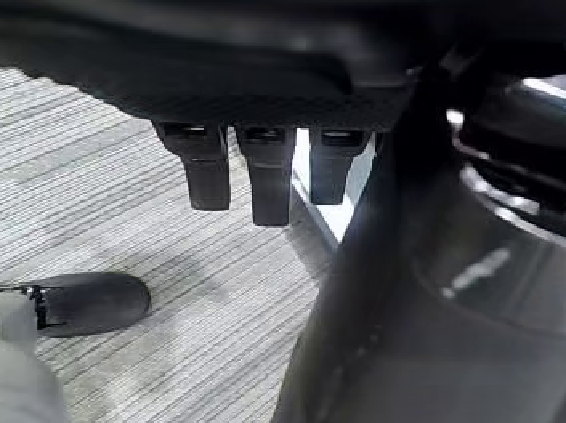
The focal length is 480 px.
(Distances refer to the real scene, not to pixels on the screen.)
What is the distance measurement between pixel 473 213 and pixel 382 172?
0.018 m

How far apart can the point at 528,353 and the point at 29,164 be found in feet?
2.150

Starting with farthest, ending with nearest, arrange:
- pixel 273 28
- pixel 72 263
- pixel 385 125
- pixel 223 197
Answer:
pixel 72 263 > pixel 223 197 > pixel 385 125 > pixel 273 28

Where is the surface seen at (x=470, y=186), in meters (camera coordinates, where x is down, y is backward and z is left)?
(-0.003, -0.061, -0.024)

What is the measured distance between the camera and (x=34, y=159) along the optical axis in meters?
0.624

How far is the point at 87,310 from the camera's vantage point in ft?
1.726

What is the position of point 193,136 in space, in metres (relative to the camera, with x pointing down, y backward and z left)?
(-0.017, -0.114, 0.020)

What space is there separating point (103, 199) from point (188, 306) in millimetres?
173

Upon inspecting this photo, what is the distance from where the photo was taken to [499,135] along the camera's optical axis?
0.064 m

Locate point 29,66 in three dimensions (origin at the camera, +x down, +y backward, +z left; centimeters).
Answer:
(-1.9, -6.7, 3.2)

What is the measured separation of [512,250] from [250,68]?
41 mm

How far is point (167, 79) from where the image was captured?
2.70 inches

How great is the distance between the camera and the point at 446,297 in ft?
0.216

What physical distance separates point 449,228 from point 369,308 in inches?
0.75

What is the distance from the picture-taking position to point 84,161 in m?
0.640

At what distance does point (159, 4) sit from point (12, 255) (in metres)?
0.627

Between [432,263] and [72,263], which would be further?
[72,263]

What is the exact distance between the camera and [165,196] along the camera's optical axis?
664mm

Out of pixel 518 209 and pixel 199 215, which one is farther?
pixel 199 215

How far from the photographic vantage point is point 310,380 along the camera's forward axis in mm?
86

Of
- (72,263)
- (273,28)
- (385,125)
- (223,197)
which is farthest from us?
(72,263)

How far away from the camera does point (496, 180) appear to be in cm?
6.4
